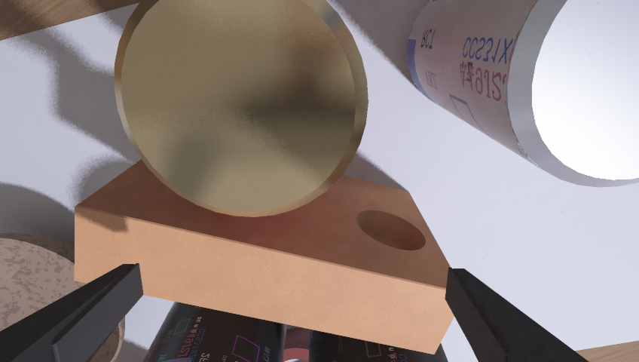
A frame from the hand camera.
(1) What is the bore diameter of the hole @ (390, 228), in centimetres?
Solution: 3.5
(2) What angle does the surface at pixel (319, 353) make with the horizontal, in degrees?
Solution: 90
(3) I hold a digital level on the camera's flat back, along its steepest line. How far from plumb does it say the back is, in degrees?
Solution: 67
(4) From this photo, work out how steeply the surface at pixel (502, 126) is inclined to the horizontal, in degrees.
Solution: 90
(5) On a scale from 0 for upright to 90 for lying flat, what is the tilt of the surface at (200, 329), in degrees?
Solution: 0
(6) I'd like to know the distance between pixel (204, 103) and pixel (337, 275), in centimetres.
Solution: 8.0
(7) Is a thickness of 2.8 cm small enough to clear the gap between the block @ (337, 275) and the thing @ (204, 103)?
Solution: Nope
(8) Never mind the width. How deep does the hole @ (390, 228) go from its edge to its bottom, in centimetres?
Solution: 1.5
